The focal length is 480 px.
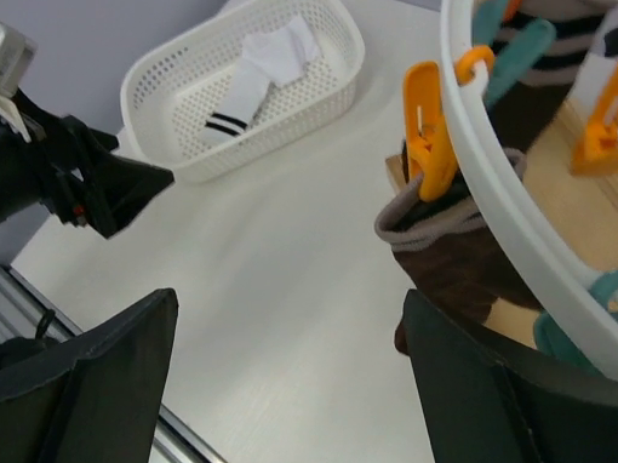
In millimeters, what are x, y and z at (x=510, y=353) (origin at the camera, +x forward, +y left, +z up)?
(92, -39, -24)

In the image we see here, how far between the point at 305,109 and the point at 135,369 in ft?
1.820

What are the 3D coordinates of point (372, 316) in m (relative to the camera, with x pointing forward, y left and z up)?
(0.579, -0.077, -0.104)

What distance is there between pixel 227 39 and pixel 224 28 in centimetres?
1.9

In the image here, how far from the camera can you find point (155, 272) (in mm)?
676

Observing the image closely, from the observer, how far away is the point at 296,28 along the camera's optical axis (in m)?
0.752

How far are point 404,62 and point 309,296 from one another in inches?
15.12

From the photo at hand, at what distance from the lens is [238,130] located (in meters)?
0.718

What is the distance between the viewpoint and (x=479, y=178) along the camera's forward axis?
13.2 centimetres

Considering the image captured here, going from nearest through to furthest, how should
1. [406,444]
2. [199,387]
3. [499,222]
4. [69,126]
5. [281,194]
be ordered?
[499,222]
[69,126]
[406,444]
[199,387]
[281,194]

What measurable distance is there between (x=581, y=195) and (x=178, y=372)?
1.789ft

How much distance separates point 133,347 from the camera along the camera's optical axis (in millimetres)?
109

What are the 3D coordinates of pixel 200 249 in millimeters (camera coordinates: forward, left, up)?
(675, 155, -25)

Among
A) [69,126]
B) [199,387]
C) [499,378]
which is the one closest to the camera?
[499,378]

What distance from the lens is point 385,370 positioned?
551mm

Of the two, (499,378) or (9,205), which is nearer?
(499,378)

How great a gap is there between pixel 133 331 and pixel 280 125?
0.555 metres

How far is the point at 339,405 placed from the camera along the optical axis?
54.7cm

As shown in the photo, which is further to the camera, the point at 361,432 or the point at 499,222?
the point at 361,432

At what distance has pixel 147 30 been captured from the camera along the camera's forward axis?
2.659ft

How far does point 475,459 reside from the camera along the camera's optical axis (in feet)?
0.302

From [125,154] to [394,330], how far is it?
523 mm

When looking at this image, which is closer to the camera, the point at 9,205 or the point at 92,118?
the point at 9,205
